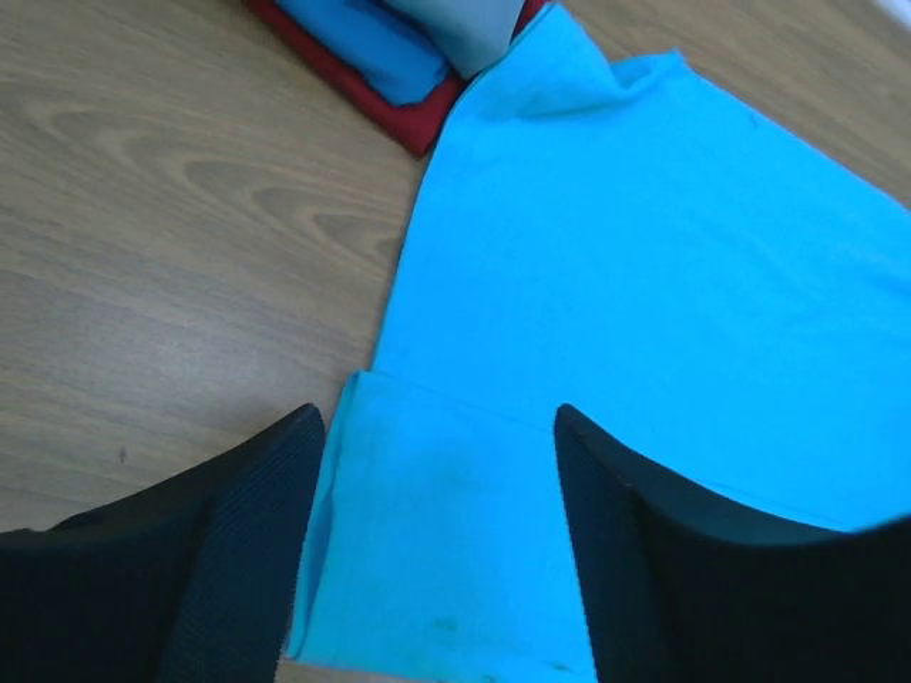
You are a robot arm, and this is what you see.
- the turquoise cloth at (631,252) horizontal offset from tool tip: Right by 0.09m.
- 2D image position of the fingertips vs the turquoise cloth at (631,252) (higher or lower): Lower.
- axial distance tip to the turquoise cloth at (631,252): 0.13m.
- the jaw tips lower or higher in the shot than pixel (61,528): Higher.
